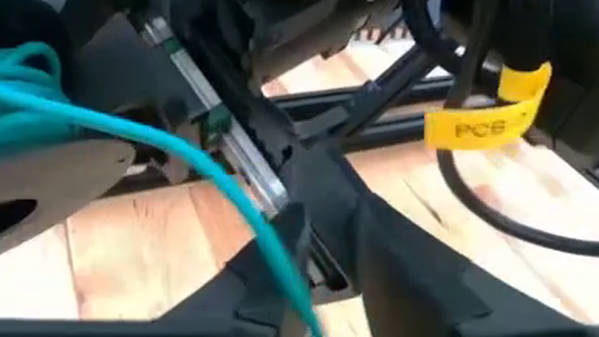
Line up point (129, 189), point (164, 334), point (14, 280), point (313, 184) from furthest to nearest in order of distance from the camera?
point (129, 189)
point (14, 280)
point (313, 184)
point (164, 334)

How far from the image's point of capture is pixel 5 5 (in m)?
0.10

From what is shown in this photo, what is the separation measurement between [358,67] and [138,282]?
36.4cm

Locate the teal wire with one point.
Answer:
(291, 286)

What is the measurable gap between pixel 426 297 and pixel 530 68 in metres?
0.07

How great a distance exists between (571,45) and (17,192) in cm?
13.4

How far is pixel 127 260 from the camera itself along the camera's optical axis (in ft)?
1.12

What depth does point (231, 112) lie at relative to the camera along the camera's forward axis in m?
0.13

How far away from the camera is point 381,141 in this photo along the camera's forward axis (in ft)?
1.53

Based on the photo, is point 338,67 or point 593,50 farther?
point 338,67

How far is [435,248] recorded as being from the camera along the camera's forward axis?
0.262 feet

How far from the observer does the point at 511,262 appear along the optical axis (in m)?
0.39

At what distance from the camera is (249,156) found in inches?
5.31

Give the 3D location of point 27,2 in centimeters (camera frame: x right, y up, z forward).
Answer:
(-5.8, 3.5, 10.2)

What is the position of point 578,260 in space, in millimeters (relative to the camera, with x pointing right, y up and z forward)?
(219, -72, 401)

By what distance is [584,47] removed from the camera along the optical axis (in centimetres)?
12.1

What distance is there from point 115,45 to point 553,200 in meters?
0.43

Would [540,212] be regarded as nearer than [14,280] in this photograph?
No
